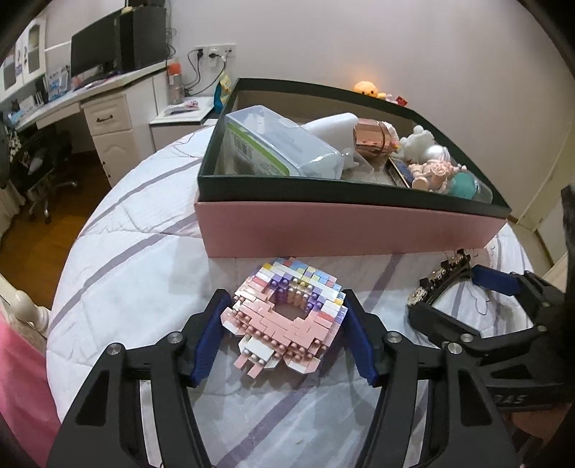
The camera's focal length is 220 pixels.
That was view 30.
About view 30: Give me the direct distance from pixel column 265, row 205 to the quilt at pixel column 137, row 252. The straight-line distance between pixel column 265, row 205 and the quilt at pixel column 137, row 252 is 93 mm.
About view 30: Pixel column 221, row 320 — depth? The camera depth at pixel column 221, row 320 is 97 mm.
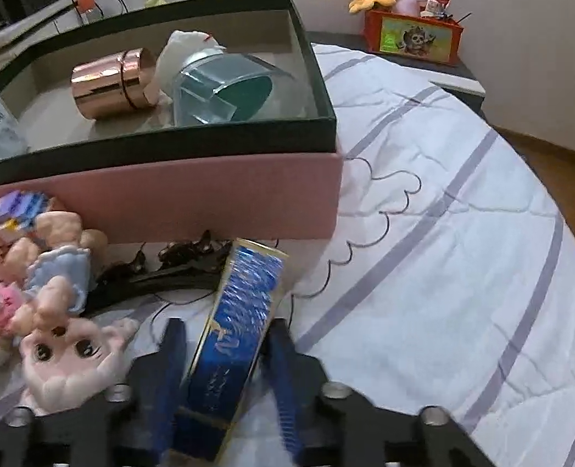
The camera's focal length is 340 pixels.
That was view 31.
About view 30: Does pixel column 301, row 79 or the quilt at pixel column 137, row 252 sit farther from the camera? Of pixel column 301, row 79 and the quilt at pixel column 137, row 252, the one sitting further away is pixel column 301, row 79.
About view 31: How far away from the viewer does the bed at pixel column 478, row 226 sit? From where the picture was taken, the bed at pixel column 478, row 226 is about 152 mm away.
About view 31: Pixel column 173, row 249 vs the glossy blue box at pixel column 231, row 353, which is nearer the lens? Of the glossy blue box at pixel column 231, row 353 and pixel column 173, row 249, the one nearer the lens is the glossy blue box at pixel column 231, row 353.
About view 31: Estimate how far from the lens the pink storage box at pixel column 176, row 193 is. The pink storage box at pixel column 176, row 193 appears at a camera distance of 125 mm.
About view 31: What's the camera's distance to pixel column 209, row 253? Along the camera's viewing axis, pixel column 209, row 253 is 135 mm out.
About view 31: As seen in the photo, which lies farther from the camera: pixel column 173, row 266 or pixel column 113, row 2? When pixel column 173, row 266 and pixel column 113, row 2 are compared by camera distance, the farther is pixel column 113, row 2.
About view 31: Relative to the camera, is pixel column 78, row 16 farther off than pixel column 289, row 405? Yes.
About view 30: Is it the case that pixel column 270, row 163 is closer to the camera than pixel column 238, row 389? No.
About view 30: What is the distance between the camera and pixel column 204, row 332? The picture puts pixel column 204, row 332 at a depth of 80 mm.
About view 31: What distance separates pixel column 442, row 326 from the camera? The depth of pixel column 442, row 326 is 121 mm.
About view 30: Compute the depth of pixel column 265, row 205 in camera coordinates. By my estimate, pixel column 265, row 205 is 104 mm from the camera.
